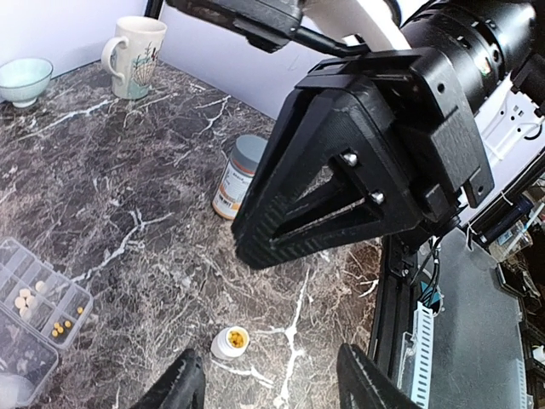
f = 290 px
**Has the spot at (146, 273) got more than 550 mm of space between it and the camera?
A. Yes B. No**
B

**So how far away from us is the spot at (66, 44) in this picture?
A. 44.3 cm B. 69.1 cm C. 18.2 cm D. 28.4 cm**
A

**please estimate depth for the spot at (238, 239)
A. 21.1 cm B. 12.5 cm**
B

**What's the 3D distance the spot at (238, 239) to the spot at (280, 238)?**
1.8 cm.

